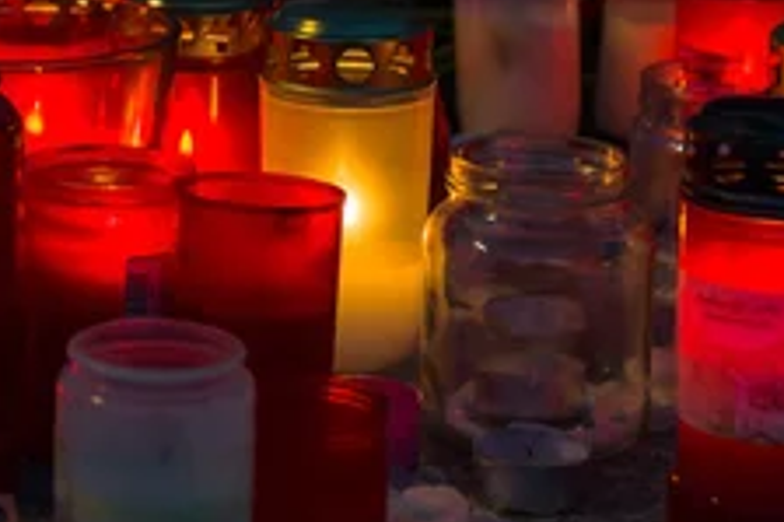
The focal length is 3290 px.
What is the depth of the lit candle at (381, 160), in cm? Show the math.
Edge pixels: (348, 1), (348, 372)
Real size ≈ 22.7 cm
Size in pixels = 372 − 1 = 371 px
Depth = focal length × real size / size in pixels = 3290 × 22.7 / 371 = 201.3 cm
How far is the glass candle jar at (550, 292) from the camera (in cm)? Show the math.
Edge pixels: (597, 140), (597, 454)
Real size ≈ 18.2 cm
Size in pixels = 454 − 140 = 314 px
Depth = focal length × real size / size in pixels = 3290 × 18.2 / 314 = 190.7 cm
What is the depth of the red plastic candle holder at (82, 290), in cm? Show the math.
Edge pixels: (57, 148), (43, 458)
Real size ≈ 17.6 cm
Size in pixels = √((57 − 43)² + (458 − 148)²) = 310 px
Depth = focal length × real size / size in pixels = 3290 × 17.6 / 310 = 186.8 cm
